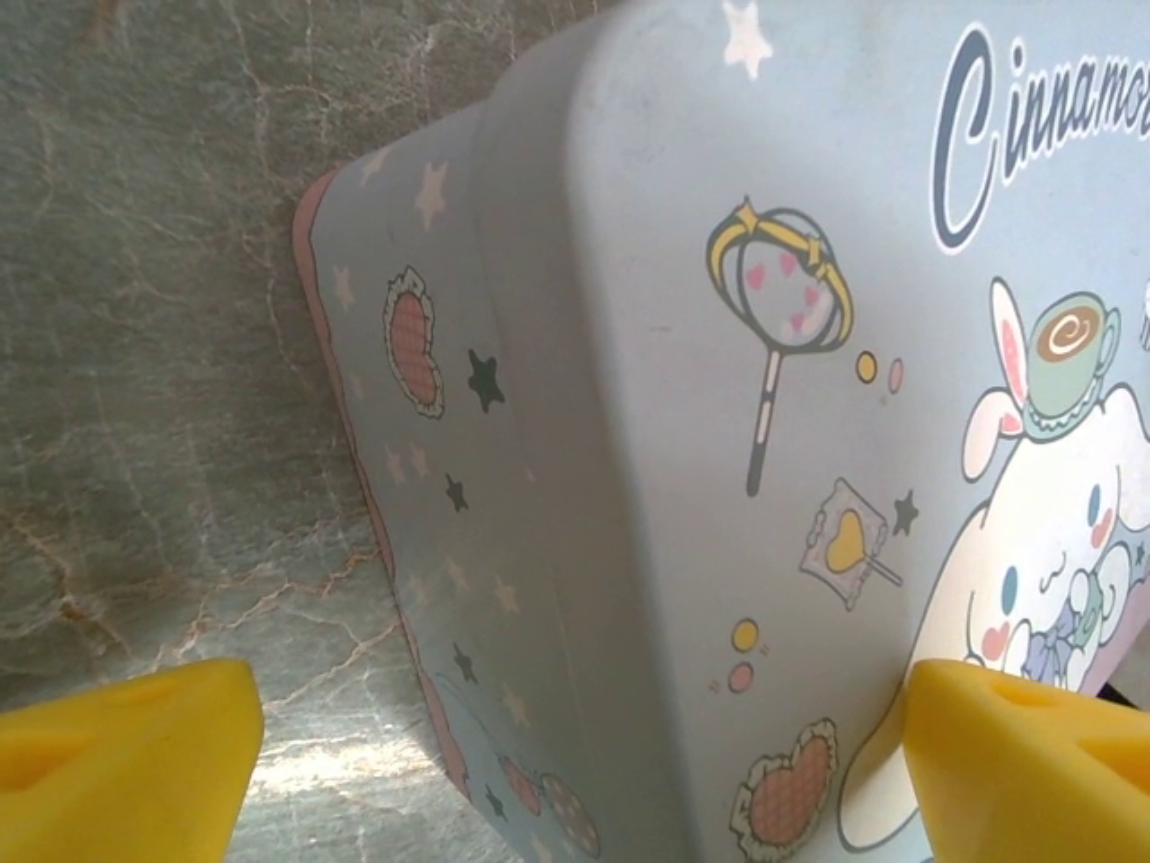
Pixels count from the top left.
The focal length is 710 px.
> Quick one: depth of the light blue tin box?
0.058 m.
